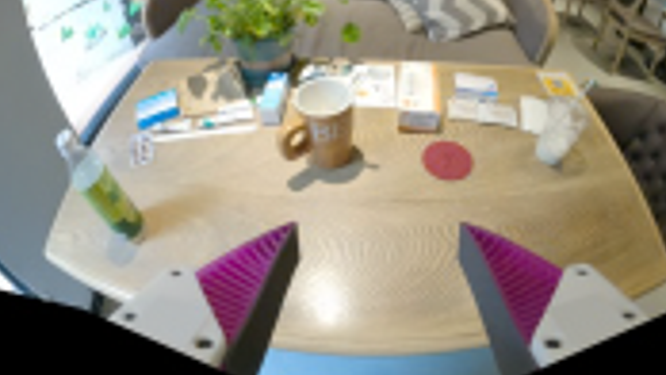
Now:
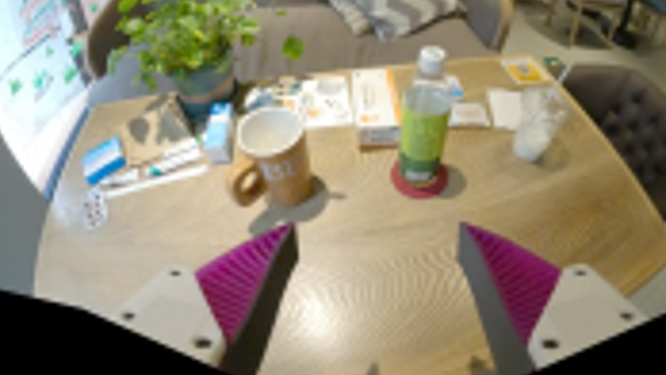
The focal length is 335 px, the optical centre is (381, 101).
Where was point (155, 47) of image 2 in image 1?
[225, 14]
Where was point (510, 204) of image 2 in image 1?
[524, 198]
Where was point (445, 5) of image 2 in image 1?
[496, 16]
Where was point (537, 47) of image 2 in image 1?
[579, 69]
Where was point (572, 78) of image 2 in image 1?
[601, 97]
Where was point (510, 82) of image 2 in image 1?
[543, 92]
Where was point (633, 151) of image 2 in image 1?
[651, 179]
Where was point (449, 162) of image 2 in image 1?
[476, 153]
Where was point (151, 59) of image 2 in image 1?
[220, 24]
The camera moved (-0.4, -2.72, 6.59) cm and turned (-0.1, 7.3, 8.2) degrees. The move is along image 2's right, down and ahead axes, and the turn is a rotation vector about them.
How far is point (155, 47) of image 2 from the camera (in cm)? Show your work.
Same point in image 1: (225, 14)
Lens distortion: too large to triangulate
Depth ≈ 48.2 cm
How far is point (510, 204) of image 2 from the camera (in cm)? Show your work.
Same point in image 1: (524, 198)
Lens distortion: too large to triangulate
Depth ≈ 46.8 cm
